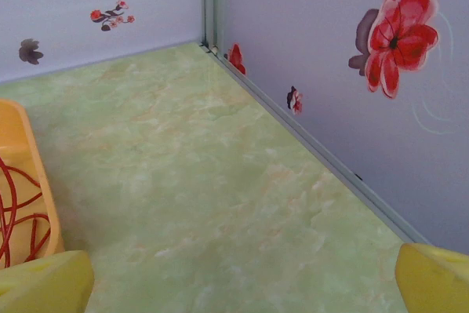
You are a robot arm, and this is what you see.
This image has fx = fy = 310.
> Estimate the distance from the fingertips to the orange tray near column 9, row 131.
0.358 meters.
